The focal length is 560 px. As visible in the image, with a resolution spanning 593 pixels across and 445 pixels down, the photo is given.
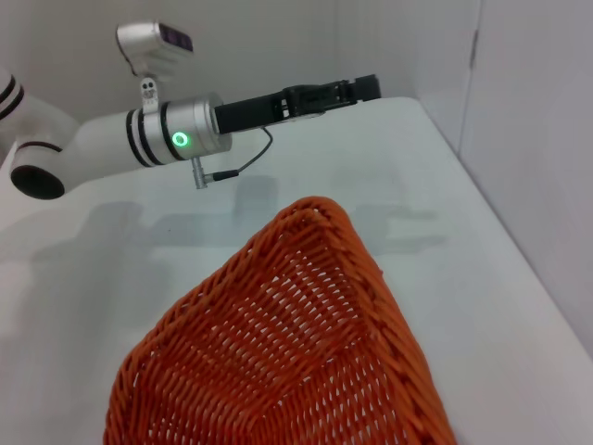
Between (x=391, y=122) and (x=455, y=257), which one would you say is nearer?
(x=455, y=257)

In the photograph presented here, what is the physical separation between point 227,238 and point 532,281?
319 mm

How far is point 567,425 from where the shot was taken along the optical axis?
43.2cm

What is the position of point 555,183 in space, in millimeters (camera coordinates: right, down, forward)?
(221, -36, 496)

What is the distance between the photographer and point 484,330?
506 millimetres

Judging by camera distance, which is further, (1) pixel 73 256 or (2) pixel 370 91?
(1) pixel 73 256

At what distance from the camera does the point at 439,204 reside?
0.653m

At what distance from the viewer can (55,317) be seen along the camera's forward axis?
55.4 cm

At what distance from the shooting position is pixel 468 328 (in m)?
0.509

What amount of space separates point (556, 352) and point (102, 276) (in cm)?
44.4

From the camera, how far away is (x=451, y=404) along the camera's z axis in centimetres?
44.9

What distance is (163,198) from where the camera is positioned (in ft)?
2.270

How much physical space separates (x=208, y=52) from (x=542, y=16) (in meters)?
0.525

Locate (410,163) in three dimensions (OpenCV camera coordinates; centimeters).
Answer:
(13.9, -7.7, 72.1)

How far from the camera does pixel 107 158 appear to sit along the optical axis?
49.2cm

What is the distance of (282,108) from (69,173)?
19.9cm

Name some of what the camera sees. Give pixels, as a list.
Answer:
- basket (296, 344)

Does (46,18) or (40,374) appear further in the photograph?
(46,18)
